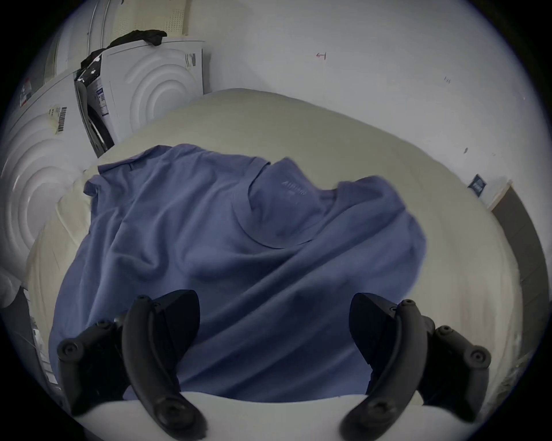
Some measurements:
Range to point (x=374, y=277) (cm)? Round it. 15 cm
Tell me the distance between the camera and point (x=161, y=226). Give it in cm. Round it. 16 cm
Between point (x=176, y=270) and point (x=225, y=196), how much farther out is the latter (cm)? Round it. 6 cm
Can you see whether point (x=259, y=241) or point (x=354, y=154) is farther from the camera? Point (x=354, y=154)
Distance, point (x=176, y=270) to point (x=374, y=277) (cm)? Round it. 20 cm
So how far away from us is point (x=220, y=259) in this picture (cm)? Round it. 15 cm
How far is point (x=220, y=259) located from point (x=225, y=196) (cm)? Round it. 8 cm
